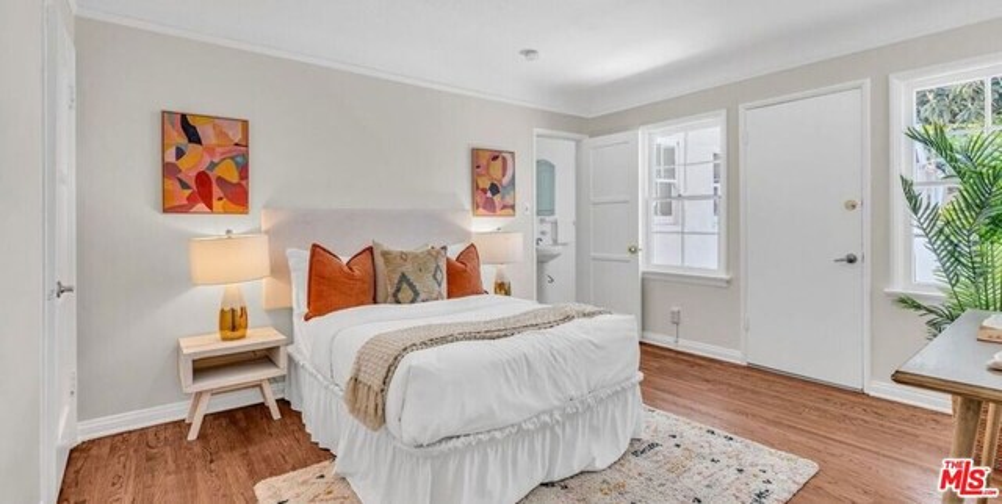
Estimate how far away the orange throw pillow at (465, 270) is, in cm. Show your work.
Opposite edges: (469, 244), (468, 296)
Real span ≈ 37.2 cm
Apparent span = √((469 − 468)² + (296 − 244)²) = 52 px
Focal length ≈ 510 px
Depth = focal length × real span ÷ apparent span = 510 × 37.2 ÷ 52 = 364.8 cm
